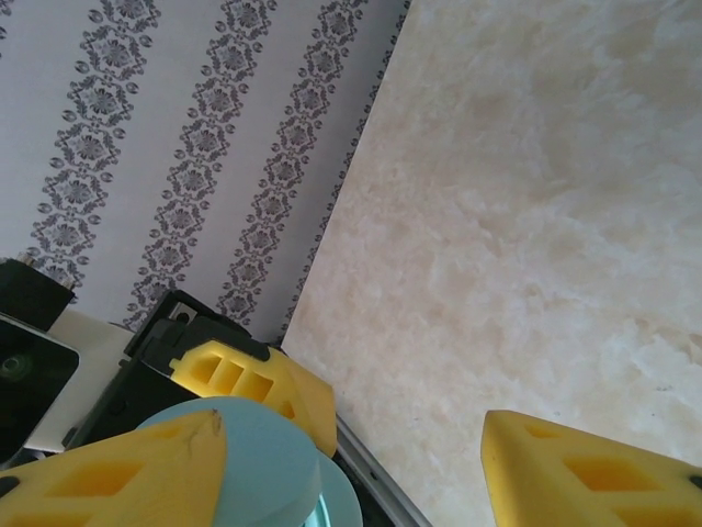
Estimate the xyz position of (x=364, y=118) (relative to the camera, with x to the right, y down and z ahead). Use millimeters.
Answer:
(23, -259, 744)

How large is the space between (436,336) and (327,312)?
0.211m

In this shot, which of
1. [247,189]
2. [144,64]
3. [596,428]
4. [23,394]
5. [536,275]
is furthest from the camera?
[247,189]

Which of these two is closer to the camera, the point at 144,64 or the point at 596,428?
the point at 596,428

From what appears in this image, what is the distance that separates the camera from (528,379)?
39.6 centimetres

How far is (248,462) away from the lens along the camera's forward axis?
9.5cm

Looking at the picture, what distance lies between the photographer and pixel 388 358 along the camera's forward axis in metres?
0.537

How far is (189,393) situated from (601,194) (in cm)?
36.8

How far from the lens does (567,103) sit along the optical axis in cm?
41.8

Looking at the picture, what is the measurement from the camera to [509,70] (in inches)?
18.87

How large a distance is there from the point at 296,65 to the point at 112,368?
58.8cm

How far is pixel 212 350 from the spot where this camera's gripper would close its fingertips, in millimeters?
83

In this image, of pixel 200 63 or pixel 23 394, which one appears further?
pixel 200 63

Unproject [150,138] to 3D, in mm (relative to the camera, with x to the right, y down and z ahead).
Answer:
(-271, -175, 579)

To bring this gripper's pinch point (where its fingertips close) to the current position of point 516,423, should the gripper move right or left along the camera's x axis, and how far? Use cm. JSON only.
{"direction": "right", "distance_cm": 3.1}

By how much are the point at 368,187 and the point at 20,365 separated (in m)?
0.538

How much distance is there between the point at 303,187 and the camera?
729 millimetres

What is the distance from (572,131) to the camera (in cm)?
40.9

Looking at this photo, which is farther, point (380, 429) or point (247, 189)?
point (247, 189)

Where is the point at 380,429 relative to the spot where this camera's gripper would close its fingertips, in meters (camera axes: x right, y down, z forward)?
(0.034, 0.162, 0.432)

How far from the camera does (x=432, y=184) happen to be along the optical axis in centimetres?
53.6

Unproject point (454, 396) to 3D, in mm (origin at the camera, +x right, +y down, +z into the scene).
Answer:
(109, 135, 453)

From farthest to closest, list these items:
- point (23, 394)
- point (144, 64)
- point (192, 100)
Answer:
point (192, 100) → point (144, 64) → point (23, 394)

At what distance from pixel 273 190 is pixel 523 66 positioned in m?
0.403

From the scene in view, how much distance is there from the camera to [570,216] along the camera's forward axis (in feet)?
1.294

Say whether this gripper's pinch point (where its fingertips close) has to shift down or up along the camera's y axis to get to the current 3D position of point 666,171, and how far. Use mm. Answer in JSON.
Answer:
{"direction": "up", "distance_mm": 112}

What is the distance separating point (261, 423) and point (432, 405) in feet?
1.305
